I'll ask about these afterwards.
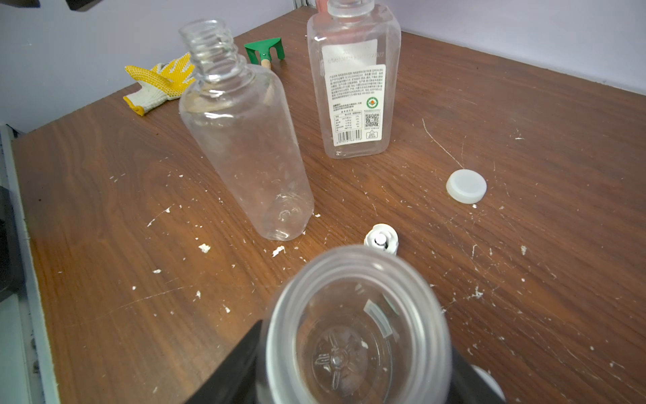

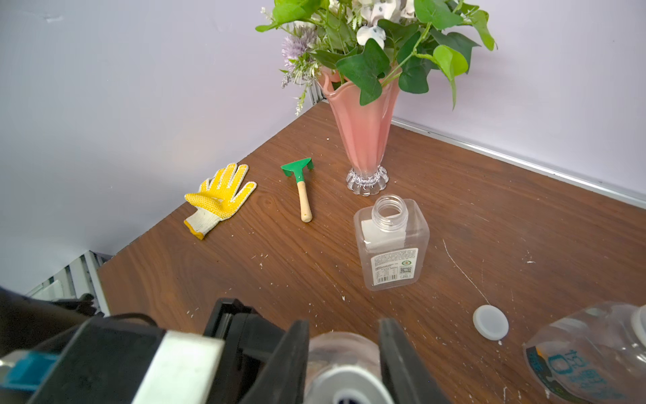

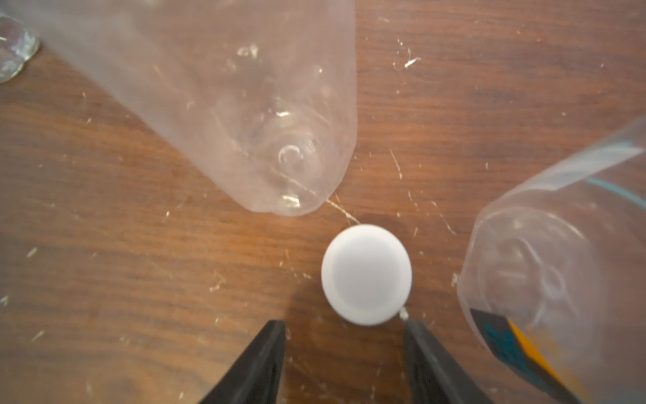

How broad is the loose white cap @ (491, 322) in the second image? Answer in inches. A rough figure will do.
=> Approximately 2 inches.
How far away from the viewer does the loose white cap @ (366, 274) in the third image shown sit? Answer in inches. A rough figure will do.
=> Approximately 4 inches.
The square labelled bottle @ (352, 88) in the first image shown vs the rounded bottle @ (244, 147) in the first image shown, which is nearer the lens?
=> The rounded bottle.
